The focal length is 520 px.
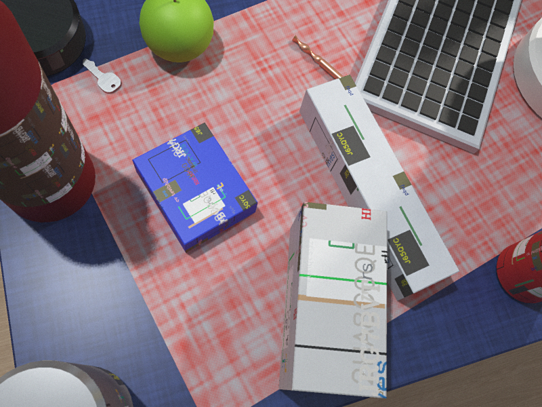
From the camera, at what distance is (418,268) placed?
0.406 m

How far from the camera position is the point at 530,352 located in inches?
43.95

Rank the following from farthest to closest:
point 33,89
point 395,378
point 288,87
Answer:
point 288,87 → point 395,378 → point 33,89

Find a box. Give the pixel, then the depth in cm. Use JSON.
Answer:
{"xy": [336, 302], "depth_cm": 35.7}

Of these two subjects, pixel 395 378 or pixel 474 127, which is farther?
pixel 474 127

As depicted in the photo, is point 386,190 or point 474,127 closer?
point 386,190

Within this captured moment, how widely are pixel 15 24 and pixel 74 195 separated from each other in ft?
0.539

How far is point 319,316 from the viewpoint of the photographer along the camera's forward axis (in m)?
0.352

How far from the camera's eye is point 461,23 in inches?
20.46

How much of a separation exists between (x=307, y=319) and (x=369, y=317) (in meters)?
0.044

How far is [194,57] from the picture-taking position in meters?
0.471

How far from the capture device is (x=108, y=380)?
0.337 meters

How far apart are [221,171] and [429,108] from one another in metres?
0.207

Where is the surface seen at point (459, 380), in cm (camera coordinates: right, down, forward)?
(39.5, 36.9, 108.0)

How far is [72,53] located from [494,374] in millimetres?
1032

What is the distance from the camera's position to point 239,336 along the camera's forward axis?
0.413 m

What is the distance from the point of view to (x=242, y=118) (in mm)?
477

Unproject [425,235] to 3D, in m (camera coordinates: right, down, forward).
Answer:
(0.125, 0.026, 0.416)

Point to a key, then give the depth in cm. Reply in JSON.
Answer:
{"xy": [103, 78], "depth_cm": 47.1}
